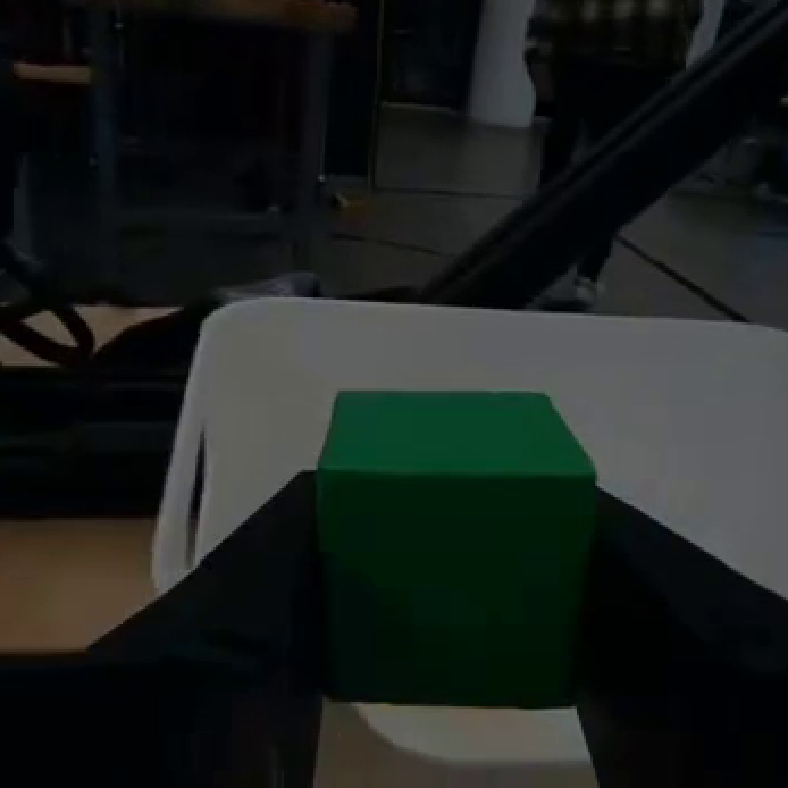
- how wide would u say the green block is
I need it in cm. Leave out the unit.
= 3.1
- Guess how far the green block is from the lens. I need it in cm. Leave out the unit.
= 8.2
